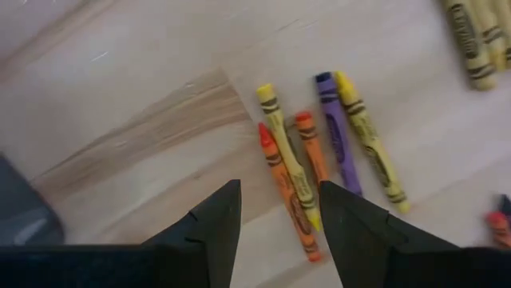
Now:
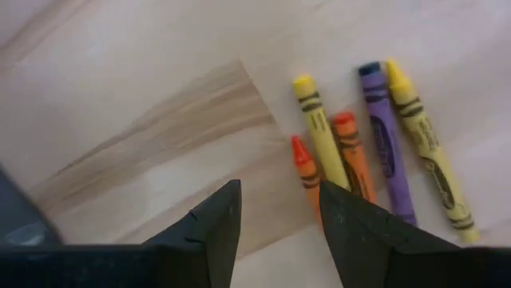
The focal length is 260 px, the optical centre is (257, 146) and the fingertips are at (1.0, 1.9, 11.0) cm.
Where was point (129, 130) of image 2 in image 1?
[127, 124]
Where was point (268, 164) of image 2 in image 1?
[245, 153]
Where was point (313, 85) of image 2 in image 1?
[272, 92]
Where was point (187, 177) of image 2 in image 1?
[176, 165]
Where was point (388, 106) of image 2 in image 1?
[338, 105]
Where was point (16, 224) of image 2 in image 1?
[21, 209]
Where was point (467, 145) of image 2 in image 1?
[398, 136]
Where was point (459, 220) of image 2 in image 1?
[394, 195]
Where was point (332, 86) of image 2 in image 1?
[293, 91]
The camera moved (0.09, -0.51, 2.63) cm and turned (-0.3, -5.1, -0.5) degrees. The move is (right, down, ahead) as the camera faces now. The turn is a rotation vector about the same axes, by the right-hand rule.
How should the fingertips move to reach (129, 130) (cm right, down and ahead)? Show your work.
Match in image 1: (127, 124)
Lens distortion: small
Without the rotation = (127, 124) rotated by (0.3, 5.1, 0.5) degrees = (155, 123)
Parallax in x = 155 − 129 = 26 px
Pixels from centre = 155 − 257 = -102 px
Depth = (focal length × move right − pixels from centre × move ahead) ÷ parallax = (260 × 0.09 − (-102) × 2.63) ÷ 26 = (23.4 − (-268.26)) ÷ 26 = 291.66 ÷ 26 = 11.2 cm
Right of the camera = (x − centre x) × depth ÷ focal length = (129 − 257) × 11.2 ÷ 260 = -5.5 cm
Down from the camera = (y − centre y) × depth ÷ focal length = (130 − 146) × 11.2 ÷ 260 = -0.7 cm
Offset = (right, down, depth) − fingertips = (-5.5, -0.7, 11.2) − (1.0, 1.9, 11.0) = (-6.5, -2.6, 0.2) cm
If I closed now, would that point be between the fingertips? no
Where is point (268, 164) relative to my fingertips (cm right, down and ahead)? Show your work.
Match in image 1: (245, 153)
Lens distortion: small
Without the rotation = (245, 153) rotated by (0.3, 5.1, 0.5) degrees = (268, 152)
Parallax in y = 152 − 164 = -12 px
Pixels from centre = 152 − 146 = 6 px
Depth = (focal length × move down − pixels from centre × move ahead) ÷ parallax = (260 × (-0.51) − 6 × 2.63) ÷ (-12) = (-132.6 − 15.78) ÷ (-12) = -148.38 ÷ (-12) = 12.4 cm
Right of the camera = (x − centre x) × depth ÷ focal length = (268 − 257) × 12.4 ÷ 260 = 0.5 cm
Down from the camera = (y − centre y) × depth ÷ focal length = (164 − 146) × 12.4 ÷ 260 = 0.9 cm
Offset = (right, down, depth) − fingertips = (0.5, 0.9, 12.4) − (1.0, 1.9, 11.0) = (-0.5, -1.0, 1.4) cm
If I closed now, would that point be between the fingertips? no
